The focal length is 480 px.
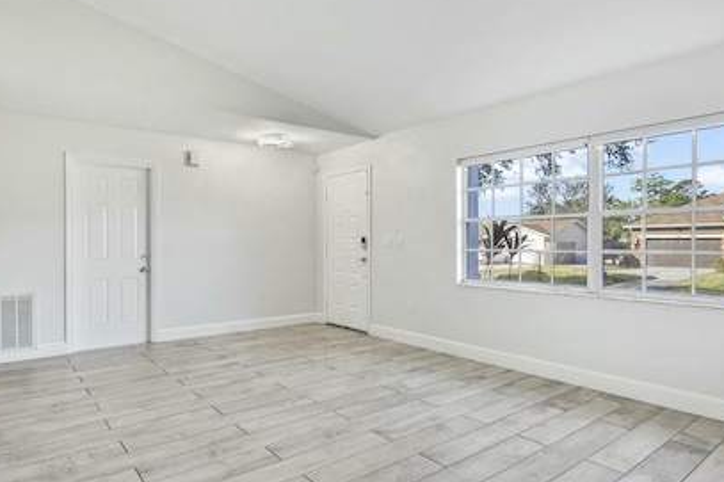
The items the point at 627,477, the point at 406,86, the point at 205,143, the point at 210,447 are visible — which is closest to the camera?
the point at 627,477

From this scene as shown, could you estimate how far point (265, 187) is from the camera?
6.36 m

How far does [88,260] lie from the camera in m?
5.20

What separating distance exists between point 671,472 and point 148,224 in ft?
17.4

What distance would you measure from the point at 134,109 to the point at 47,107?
792mm

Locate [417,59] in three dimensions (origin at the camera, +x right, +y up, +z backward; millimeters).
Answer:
(465, 1510, -3954)

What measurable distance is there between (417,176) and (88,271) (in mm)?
3673

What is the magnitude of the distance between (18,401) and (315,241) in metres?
3.88

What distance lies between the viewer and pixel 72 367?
452cm

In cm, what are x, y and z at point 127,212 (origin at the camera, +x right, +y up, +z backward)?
(-261, 32, -543)

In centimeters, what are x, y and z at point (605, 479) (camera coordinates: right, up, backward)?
(122, -119, -235)

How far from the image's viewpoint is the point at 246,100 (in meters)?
4.89

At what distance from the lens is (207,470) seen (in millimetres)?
2527

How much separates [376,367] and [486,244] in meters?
1.60

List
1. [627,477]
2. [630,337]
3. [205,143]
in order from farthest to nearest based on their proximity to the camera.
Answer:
[205,143] → [630,337] → [627,477]

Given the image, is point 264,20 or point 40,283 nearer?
point 264,20

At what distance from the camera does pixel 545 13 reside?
3.06 metres

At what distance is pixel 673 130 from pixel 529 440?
93.6 inches

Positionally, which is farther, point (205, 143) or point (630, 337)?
point (205, 143)

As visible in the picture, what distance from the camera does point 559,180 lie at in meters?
4.05

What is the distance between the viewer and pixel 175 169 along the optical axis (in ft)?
18.6

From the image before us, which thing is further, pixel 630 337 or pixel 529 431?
pixel 630 337

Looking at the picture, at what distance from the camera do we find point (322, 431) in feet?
9.78
